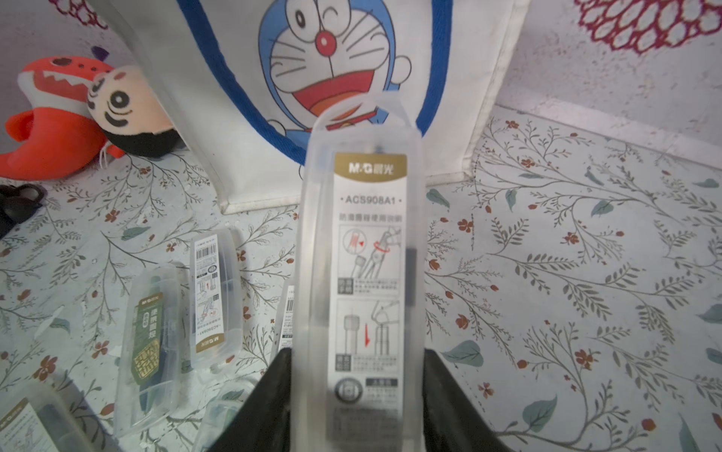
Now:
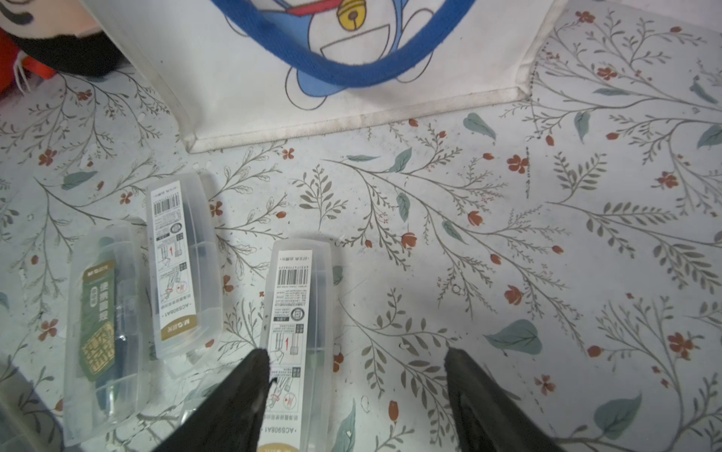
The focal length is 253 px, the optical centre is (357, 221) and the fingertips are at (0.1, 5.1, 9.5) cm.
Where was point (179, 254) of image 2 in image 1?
[214, 288]
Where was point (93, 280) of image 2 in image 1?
[146, 307]
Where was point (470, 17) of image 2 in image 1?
[433, 125]
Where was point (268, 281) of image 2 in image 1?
[278, 310]
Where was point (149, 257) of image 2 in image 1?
[188, 291]
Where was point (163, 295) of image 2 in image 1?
[199, 319]
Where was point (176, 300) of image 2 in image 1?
[209, 322]
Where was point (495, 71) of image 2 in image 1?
[447, 161]
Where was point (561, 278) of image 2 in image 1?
[497, 309]
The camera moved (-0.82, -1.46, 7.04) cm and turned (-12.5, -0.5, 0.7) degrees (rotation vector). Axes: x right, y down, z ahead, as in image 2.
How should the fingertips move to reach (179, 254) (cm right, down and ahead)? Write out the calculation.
In image 1: (214, 288)
Lens distortion: small
With the camera's turn undone = (214, 288) rotated by (12.5, 0.5, -0.7) degrees = (222, 233)
Disparity in x = 222 - 179 = 43 px
Pixels from centre = 222 - 357 = -135 px
Depth = (focal length · move right - pixels from centre · move ahead) / disparity = (253 · (-0.82) - (-135) · 7.04) / 43 = (-207.46 - (-950.4)) / 43 = 742.94 / 43 = 17.3 cm
Right of the camera ≈ -12.2 cm
Down from the camera ≈ 2.1 cm
From the fingertips = (right, down, depth) - fingertips = (-12.2, 2.1, 17.3) - (0.1, 5.1, 9.5) = (-12.3, -3.0, 7.8) cm
Is that point where the fingertips would close? no
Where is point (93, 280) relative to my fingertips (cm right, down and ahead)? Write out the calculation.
In image 1: (146, 307)
Lens distortion: small
With the camera's turn undone = (146, 307) rotated by (12.5, 0.5, -0.7) degrees = (160, 251)
Disparity in x = 160 - 93 = 67 px
Pixels from centre = 160 - 357 = -197 px
Depth = (focal length · move right - pixels from centre · move ahead) / disparity = (253 · (-0.82) - (-197) · 7.04) / 67 = (-207.46 - (-1386.88)) / 67 = 1179.42 / 67 = 17.6 cm
Right of the camera ≈ -18.5 cm
Down from the camera ≈ 3.8 cm
From the fingertips = (right, down, depth) - fingertips = (-18.5, 3.8, 17.6) - (0.1, 5.1, 9.5) = (-18.6, -1.3, 8.1) cm
Is that point where the fingertips would close? no
